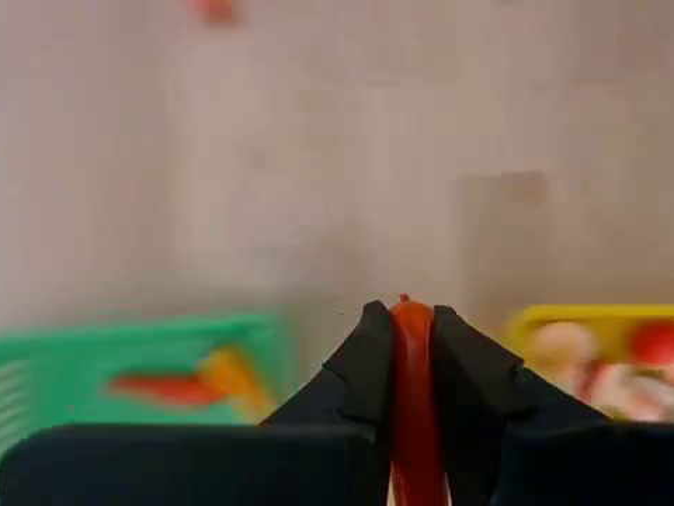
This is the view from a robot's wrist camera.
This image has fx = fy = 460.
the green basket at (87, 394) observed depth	0.234 metres
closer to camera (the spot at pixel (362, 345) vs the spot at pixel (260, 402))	The spot at pixel (362, 345)
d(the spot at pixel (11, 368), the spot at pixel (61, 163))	0.104 metres
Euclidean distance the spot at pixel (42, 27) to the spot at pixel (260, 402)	0.220 metres
